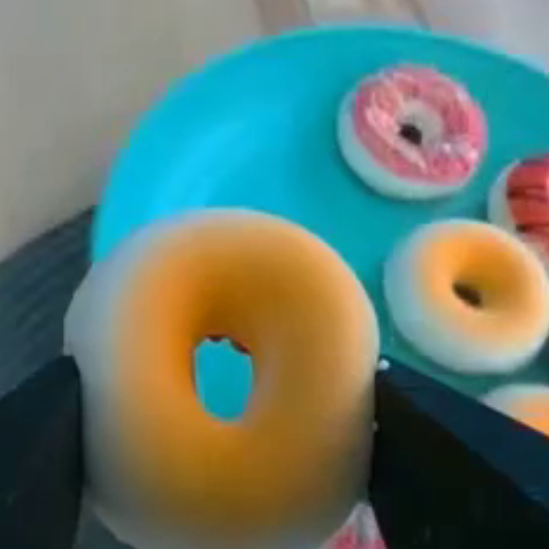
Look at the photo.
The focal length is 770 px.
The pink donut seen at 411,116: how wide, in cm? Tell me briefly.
Roughly 4.9cm.
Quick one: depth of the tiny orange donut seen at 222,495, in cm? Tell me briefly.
9.6cm, roughly.
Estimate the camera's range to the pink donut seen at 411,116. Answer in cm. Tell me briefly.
Looks like 25.6cm.
